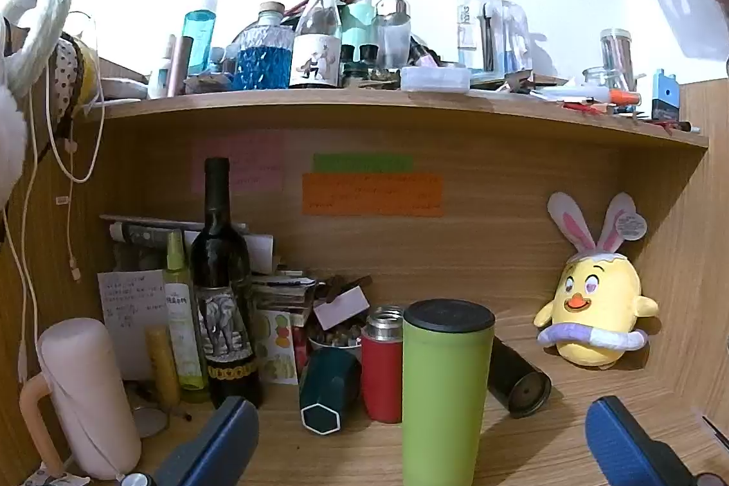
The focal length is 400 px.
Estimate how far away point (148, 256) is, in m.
0.409
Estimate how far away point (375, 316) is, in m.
0.418
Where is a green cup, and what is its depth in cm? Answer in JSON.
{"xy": [447, 406], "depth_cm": 27.3}
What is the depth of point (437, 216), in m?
0.598
